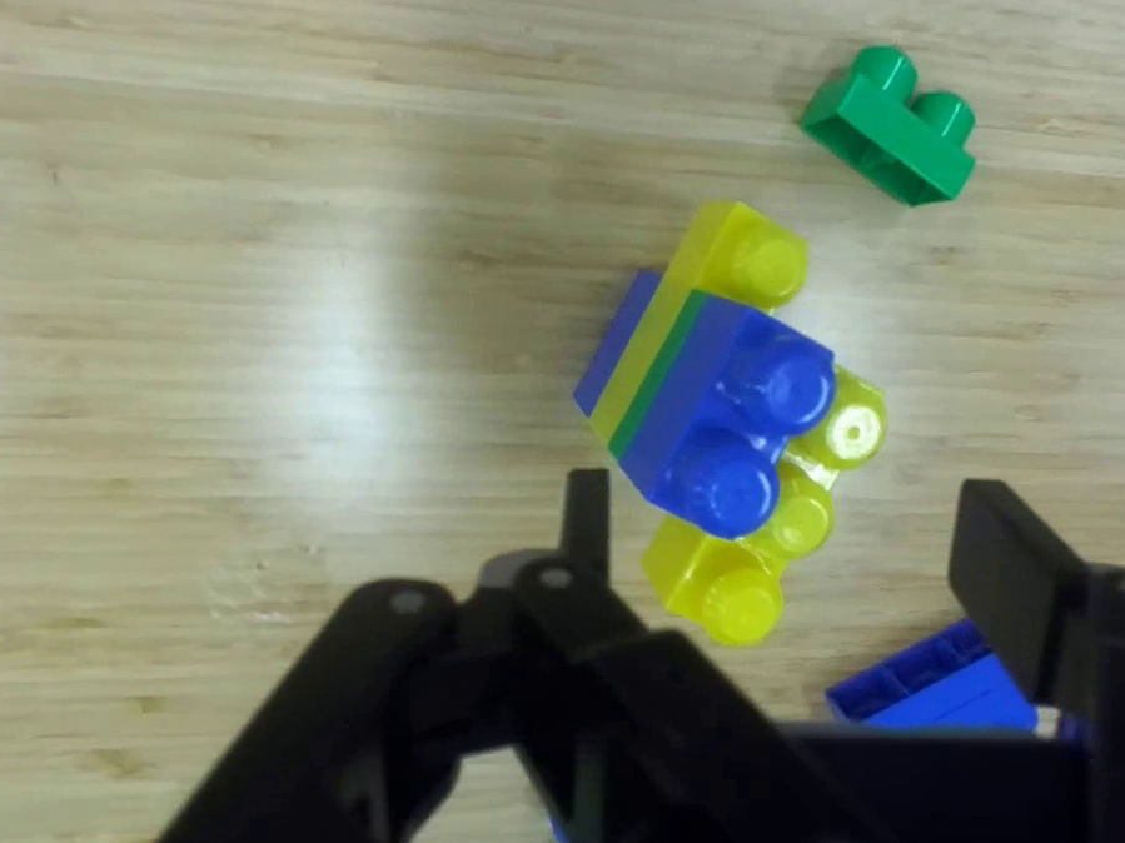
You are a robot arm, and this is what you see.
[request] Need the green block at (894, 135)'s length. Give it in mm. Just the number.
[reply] 66
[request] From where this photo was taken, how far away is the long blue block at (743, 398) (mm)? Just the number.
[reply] 256
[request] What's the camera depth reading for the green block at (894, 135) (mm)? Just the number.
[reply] 350
